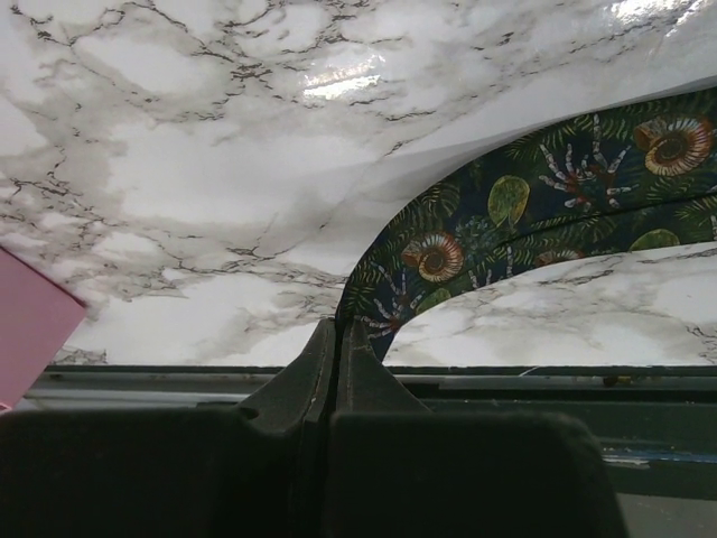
The pink divided tray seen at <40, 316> or the fabric seen at <616, 179> — which is the hand nearer to?
fabric
